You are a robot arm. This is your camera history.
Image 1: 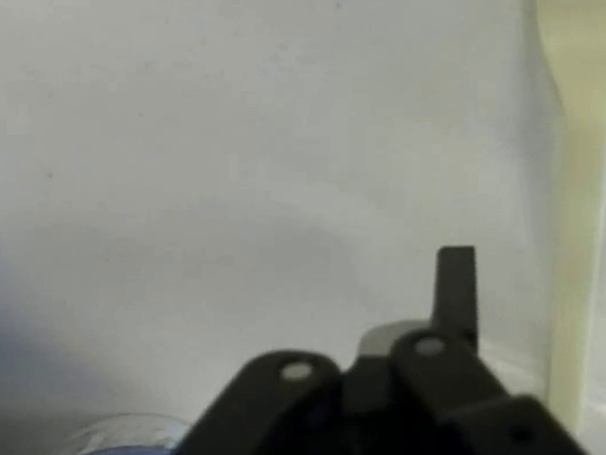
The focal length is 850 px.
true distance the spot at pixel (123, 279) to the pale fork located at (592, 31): 13.1 cm
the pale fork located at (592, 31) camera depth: 18.1 cm
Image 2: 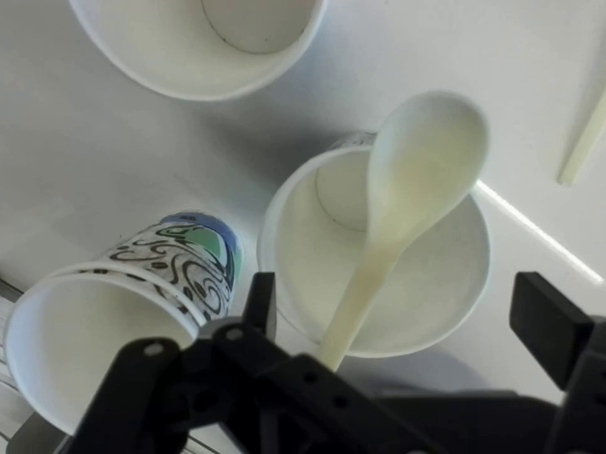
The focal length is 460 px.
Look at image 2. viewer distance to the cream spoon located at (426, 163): 15.1 cm
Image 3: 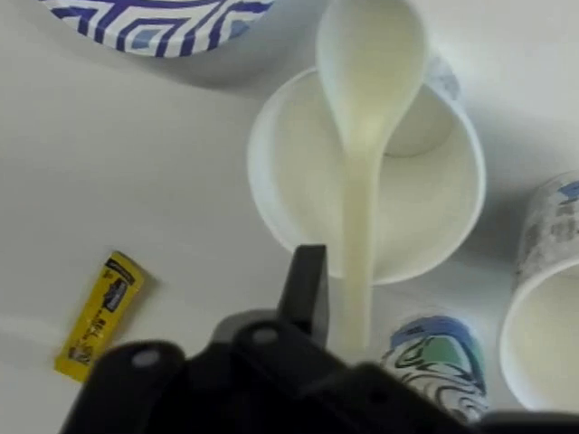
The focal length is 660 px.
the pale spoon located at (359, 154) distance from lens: 22.1 cm
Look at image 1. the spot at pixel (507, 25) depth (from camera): 18.6 cm
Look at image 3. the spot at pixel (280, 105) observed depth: 24.2 cm
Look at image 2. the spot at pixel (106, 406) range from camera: 9.0 cm
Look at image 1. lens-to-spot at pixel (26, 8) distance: 20.6 cm
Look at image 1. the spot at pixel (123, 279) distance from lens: 22.6 cm
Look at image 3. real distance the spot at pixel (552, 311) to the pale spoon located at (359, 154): 14.5 cm
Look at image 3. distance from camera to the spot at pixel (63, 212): 42.8 cm
